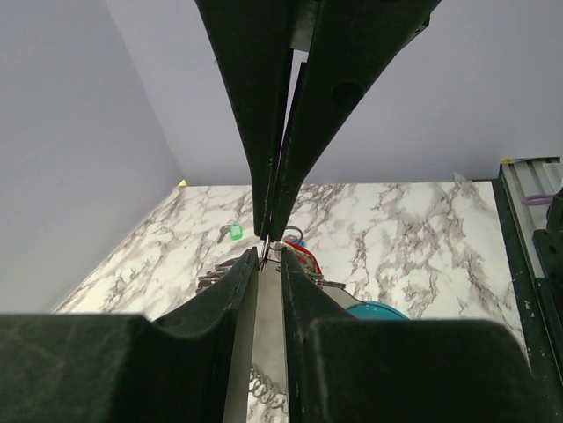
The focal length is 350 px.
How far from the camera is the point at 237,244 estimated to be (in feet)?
2.09

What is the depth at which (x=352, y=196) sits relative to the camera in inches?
26.92

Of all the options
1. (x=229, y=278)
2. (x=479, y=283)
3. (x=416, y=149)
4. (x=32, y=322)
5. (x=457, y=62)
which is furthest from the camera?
(x=416, y=149)

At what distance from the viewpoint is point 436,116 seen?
2.088 ft

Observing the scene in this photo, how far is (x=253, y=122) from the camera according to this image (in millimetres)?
101

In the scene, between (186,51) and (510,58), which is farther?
(186,51)

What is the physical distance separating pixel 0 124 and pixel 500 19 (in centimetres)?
78.9

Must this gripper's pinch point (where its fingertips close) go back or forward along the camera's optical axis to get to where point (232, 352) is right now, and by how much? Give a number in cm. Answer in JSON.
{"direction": "back", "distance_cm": 7.1}

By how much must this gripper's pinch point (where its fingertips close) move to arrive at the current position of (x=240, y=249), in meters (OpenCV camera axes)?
(-0.072, 0.043, 0.474)

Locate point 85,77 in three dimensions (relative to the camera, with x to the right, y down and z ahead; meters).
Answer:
(-0.384, -0.268, 0.661)

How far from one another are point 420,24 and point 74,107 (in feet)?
2.40

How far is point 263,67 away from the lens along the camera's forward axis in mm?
85

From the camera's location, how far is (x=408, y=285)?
476mm

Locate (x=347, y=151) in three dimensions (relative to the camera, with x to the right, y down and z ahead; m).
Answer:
(0.137, -0.138, 0.736)

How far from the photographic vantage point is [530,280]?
17.29 inches

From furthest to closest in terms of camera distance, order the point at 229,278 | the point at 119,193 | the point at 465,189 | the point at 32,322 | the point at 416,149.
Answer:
the point at 119,193, the point at 416,149, the point at 465,189, the point at 229,278, the point at 32,322

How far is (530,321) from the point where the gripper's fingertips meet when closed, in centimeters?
39.7

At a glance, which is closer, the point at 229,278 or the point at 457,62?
the point at 229,278

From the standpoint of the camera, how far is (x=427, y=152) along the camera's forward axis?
0.68 m

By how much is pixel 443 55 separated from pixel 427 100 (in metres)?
0.08

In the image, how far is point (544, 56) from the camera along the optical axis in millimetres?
534

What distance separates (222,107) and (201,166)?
0.18m

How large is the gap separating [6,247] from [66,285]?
0.13 metres

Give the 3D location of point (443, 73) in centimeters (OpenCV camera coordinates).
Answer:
(27.6, -24.5, 59.0)

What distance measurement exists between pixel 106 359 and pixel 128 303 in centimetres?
60.9

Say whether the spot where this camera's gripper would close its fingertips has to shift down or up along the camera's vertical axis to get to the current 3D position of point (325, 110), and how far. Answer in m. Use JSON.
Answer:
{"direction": "up", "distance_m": 0.048}

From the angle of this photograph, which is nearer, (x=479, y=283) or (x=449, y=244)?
(x=479, y=283)
